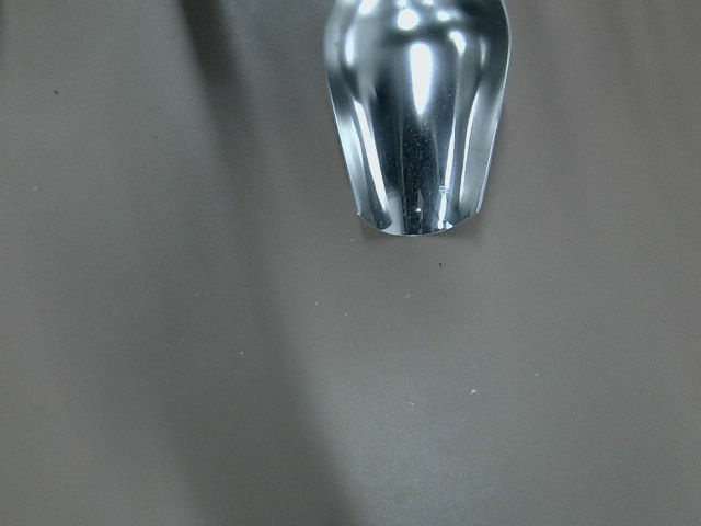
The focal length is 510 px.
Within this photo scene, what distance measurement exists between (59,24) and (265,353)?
0.230m

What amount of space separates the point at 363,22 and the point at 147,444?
0.276 m

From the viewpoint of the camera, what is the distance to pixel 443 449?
30.9cm

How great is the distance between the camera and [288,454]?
30.9 centimetres

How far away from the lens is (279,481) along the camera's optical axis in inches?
12.19

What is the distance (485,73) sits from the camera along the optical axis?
0.272 metres

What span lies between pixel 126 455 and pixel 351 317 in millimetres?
161

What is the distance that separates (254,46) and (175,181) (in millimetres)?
92

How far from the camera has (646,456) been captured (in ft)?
1.017

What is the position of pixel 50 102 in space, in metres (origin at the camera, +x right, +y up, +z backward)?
(-0.179, 0.094, -0.300)

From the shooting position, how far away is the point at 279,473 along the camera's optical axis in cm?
30.9

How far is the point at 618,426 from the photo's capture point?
0.309 metres

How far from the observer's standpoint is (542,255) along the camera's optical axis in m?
0.305

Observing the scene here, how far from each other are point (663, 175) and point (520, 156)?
8.7 centimetres

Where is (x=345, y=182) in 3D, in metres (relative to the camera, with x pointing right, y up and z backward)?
(-0.004, 0.047, -0.303)

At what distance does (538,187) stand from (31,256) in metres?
0.307

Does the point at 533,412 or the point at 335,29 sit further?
the point at 533,412

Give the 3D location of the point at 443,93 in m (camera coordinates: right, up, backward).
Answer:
(0.049, 0.090, -0.271)

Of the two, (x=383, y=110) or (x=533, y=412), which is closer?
(x=383, y=110)

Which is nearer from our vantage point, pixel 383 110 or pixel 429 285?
pixel 383 110

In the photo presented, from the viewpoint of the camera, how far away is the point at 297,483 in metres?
0.310
